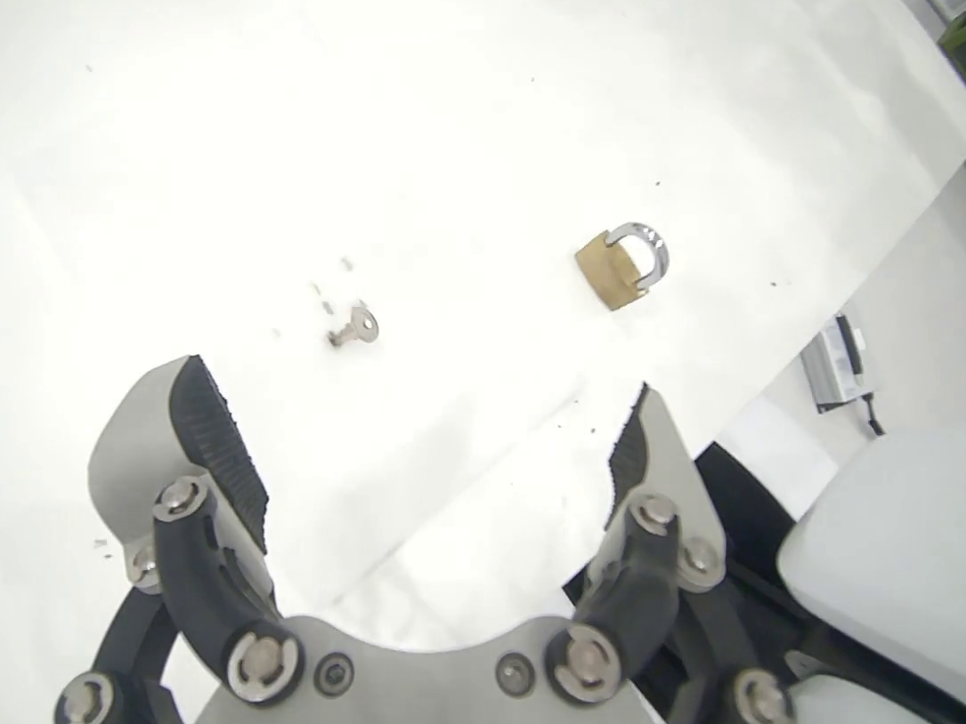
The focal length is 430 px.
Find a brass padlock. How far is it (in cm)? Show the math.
Position in the image: (606, 264)
Opposite edges: (591, 286), (660, 236)
Size in pixels = √((660 - 591)² + (286 - 236)²) = 85 px
True size ≈ 4.9 cm
Depth = focal length × true size / size in pixels = 430 × 4.9 / 85 = 24.8 cm
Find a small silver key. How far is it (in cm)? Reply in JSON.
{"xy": [361, 330], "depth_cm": 24.6}
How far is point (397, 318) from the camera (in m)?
0.251
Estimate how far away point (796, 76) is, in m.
0.330
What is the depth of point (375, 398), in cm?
24.3
